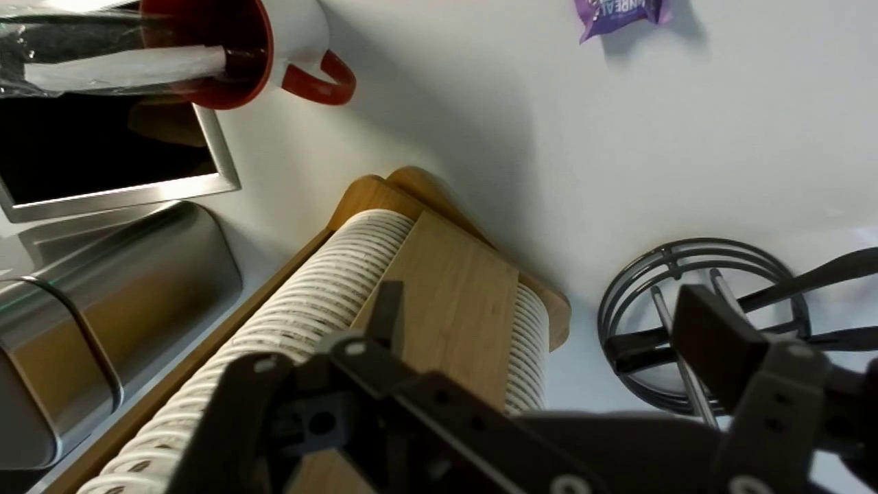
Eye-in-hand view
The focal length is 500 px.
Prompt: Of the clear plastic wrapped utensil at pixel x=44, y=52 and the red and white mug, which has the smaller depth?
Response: Going with the clear plastic wrapped utensil.

